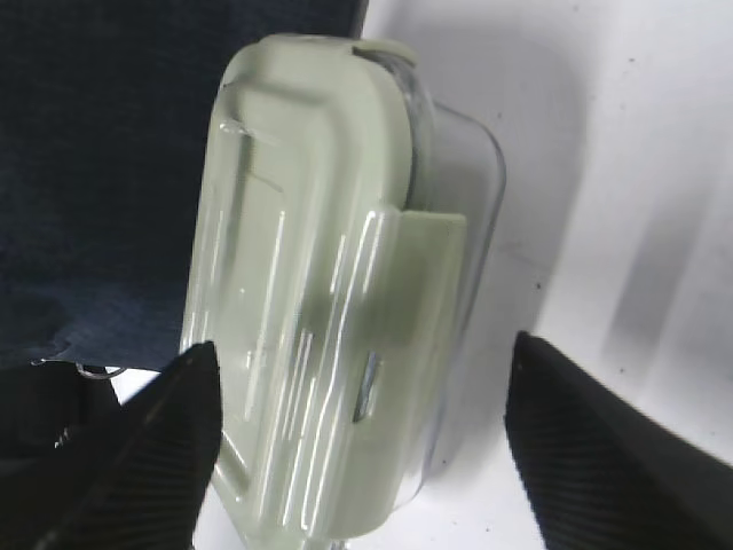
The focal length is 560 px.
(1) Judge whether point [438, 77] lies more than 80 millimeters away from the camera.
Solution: yes
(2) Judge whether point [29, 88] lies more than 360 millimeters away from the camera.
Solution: no
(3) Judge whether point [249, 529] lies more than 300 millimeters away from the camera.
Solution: no
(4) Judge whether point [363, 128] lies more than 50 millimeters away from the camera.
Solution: yes
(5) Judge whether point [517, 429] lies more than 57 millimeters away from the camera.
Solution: yes
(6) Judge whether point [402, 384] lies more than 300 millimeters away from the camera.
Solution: no
